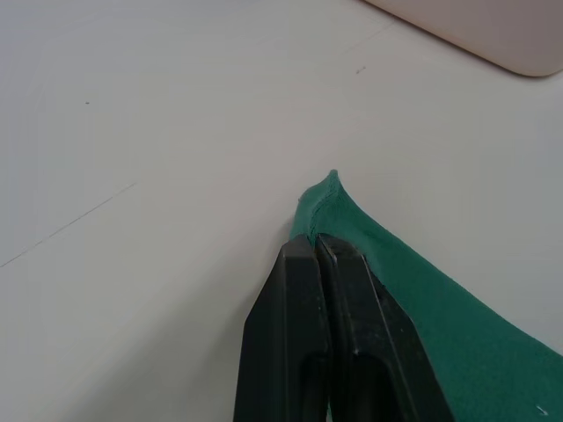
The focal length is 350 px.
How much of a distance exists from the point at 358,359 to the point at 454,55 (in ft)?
0.895

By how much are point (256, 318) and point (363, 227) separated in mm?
64

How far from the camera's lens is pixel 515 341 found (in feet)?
0.326

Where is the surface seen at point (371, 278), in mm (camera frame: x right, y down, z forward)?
(18, 14, 69)

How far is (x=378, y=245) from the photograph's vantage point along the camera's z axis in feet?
0.375

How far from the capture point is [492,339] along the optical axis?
98 mm

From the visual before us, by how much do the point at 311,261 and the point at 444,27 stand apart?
0.259 meters

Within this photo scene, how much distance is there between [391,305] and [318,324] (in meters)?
0.015

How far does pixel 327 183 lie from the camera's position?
141 millimetres

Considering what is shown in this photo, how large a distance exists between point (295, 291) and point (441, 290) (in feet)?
0.210

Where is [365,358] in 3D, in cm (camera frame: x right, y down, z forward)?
(1.3, 2.4, 5.6)

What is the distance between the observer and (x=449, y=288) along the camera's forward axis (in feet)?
0.354

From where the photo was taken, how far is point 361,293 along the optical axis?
0.215ft

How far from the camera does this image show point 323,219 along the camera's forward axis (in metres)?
0.115

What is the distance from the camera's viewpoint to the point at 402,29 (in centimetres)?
27.7

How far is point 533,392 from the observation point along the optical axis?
0.089 m

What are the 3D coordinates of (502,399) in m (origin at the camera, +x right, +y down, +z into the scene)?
(0.056, 0.048, 0.087)
